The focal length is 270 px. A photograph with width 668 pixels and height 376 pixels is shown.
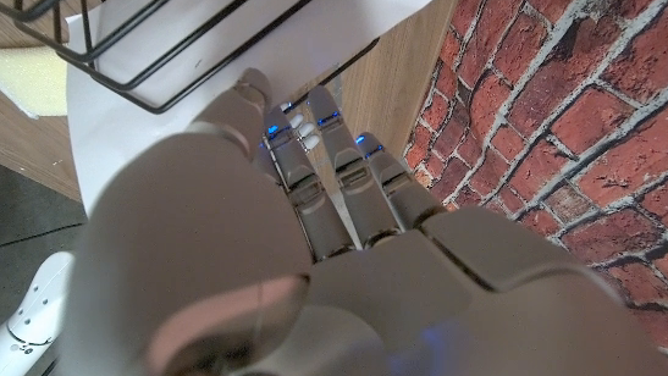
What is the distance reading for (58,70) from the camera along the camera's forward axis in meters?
0.263

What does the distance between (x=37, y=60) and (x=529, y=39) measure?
61.2 centimetres

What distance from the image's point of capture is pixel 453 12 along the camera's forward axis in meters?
0.522

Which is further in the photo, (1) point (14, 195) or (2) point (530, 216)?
(1) point (14, 195)

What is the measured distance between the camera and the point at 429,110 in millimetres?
715

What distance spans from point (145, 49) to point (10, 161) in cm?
35.7

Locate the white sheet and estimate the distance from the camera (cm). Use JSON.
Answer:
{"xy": [235, 33], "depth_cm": 14.2}

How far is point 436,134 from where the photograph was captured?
737 mm

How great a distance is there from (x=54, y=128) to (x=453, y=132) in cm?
72.1

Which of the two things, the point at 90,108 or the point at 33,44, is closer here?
the point at 90,108

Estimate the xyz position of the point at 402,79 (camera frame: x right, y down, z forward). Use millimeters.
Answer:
(150, -219, 605)

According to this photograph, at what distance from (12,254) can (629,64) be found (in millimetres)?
1598

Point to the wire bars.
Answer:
(161, 33)

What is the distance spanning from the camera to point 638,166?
37.1 cm

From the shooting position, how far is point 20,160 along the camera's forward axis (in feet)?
1.091

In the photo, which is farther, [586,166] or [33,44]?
[586,166]

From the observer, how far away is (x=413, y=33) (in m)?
0.510

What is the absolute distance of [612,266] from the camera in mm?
461

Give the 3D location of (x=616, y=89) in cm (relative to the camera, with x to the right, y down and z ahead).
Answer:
(36.0, -11.6, 36.0)
